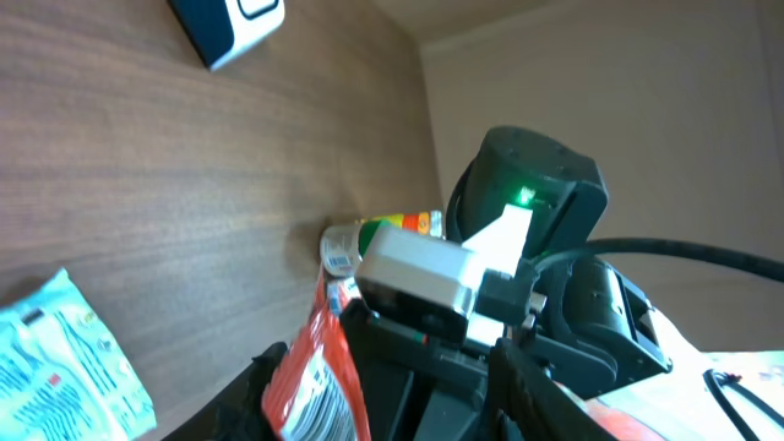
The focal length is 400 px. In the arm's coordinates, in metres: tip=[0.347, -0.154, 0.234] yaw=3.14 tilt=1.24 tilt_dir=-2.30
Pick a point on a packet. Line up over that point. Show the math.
Packet: pixel (75, 397)
Where the gripper would land: (389, 362)
Gap right in the image ≈ 0.045 m (as if seen from straight overhead; perspective puts the point's pixel left of the landing spot)
Gap up in the image ≈ -0.023 m
Image right, in the arm's axes = (cos(yaw), sin(yaw)) = (cos(3.14), sin(3.14)) = (-1.000, 0.002)
Image up, in the arm's axes = (-sin(yaw), cos(yaw)) = (-0.002, -1.000)
Move = gap right × image right + gap up × image up = 0.045 × (-1.000, 0.002) + (-0.023) × (-0.002, -1.000) = (-0.045, 0.023) m
New position = tip + move = (0.347, -0.154) + (-0.045, 0.023) = (0.302, -0.131) m
Length of the move = √((-0.045)² + 0.023²) = 0.051 m
Lined up to begin with (within 0.02 m)? 0.051 ≥ 0.02, so no
